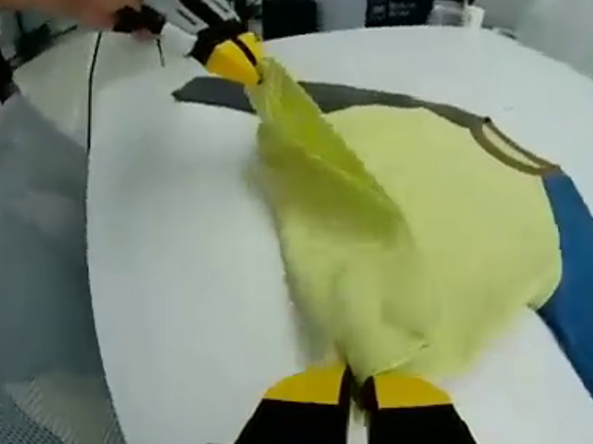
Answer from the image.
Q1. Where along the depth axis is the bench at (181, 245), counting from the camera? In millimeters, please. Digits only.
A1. 275

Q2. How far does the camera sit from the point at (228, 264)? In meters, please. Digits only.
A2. 0.260

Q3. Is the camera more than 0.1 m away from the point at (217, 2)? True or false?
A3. True.

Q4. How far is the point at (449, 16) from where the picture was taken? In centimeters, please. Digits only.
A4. 175.9

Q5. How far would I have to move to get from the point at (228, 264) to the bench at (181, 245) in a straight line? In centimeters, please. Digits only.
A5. 5.0

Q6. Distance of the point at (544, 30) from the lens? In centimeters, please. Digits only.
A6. 161.1

